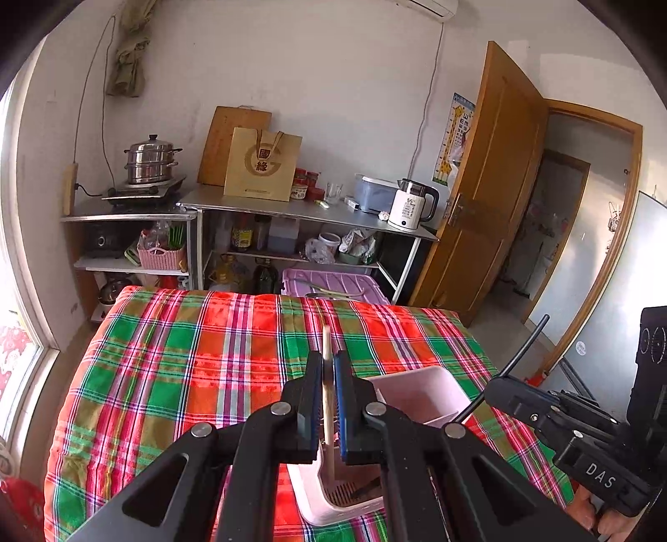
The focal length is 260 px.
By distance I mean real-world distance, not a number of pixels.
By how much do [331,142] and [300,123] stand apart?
206 mm

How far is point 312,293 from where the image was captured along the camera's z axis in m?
1.24

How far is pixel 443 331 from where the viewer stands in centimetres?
53.4

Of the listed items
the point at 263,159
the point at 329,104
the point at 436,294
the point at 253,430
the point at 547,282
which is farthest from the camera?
the point at 547,282

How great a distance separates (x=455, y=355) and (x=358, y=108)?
134.7cm

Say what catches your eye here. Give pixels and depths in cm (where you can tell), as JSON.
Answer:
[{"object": "pink holder", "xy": [421, 395], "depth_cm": 23.6}, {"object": "soft plaid cloth", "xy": [187, 354], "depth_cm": 32.7}, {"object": "pale wooden chopstick", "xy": [326, 359]}]

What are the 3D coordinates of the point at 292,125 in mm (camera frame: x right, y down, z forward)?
(-201, -886, 1147)

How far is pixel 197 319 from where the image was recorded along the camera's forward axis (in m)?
0.39

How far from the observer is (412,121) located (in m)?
1.24

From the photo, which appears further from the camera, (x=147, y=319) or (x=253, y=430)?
(x=147, y=319)

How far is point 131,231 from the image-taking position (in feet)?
2.96

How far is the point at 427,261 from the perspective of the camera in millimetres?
1310

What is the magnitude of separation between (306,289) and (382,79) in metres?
1.29

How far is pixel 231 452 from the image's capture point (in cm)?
6.5

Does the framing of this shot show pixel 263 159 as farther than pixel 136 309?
Yes

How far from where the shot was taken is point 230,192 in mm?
1020

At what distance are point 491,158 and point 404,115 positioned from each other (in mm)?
567

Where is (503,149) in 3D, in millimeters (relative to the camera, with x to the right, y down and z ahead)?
(960, -793, 1017)
